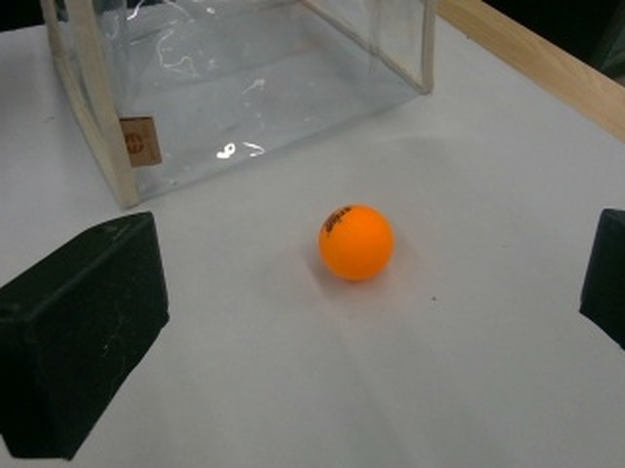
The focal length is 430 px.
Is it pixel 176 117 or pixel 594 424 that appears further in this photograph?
pixel 176 117

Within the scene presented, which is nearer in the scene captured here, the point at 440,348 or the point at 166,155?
the point at 440,348

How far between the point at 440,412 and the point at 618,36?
1.528 meters

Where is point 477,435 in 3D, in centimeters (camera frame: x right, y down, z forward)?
(7.3, 9.0, 18.3)

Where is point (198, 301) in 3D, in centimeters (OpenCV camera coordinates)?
(-6.1, 3.6, 23.2)

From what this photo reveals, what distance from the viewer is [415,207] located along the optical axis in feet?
0.875

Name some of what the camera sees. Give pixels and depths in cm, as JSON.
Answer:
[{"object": "ball", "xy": [354, 240], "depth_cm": 21.2}, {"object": "wooden strip", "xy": [612, 108], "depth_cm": 35.2}]

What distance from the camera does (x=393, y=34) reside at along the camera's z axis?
0.388m

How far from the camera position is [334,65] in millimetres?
369

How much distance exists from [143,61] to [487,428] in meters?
0.383

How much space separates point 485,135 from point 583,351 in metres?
0.169

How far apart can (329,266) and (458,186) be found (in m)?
0.114

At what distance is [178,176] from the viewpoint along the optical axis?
291 mm

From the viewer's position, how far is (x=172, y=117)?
0.331m

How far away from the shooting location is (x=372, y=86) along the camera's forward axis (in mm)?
349

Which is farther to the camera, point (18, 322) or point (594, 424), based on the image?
point (594, 424)

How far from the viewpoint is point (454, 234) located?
0.252 metres

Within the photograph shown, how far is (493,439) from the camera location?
18.1 cm
